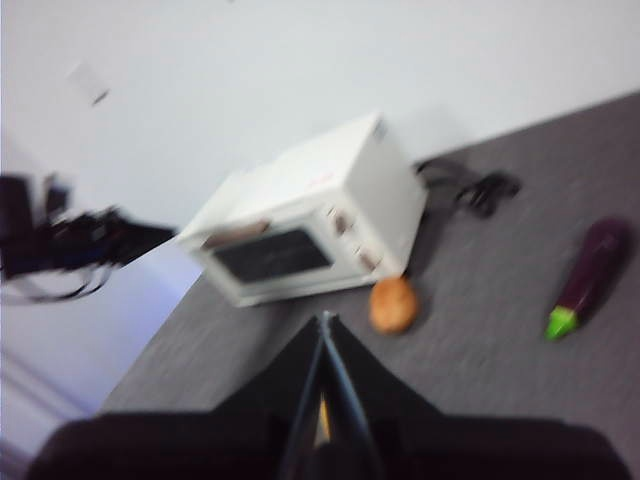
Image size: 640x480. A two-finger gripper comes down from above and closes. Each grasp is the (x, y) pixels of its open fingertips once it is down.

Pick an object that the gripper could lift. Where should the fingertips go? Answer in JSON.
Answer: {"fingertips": [[369, 328], [423, 290]]}

